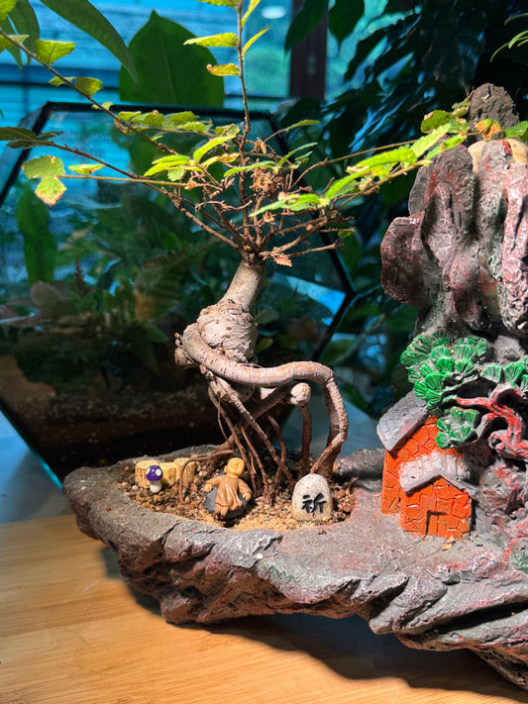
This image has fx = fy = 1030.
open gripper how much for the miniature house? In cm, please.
4.2 cm
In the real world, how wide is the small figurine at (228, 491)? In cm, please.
2.5 cm
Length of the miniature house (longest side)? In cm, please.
7.0 cm
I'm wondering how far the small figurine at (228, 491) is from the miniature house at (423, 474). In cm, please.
10.1 cm
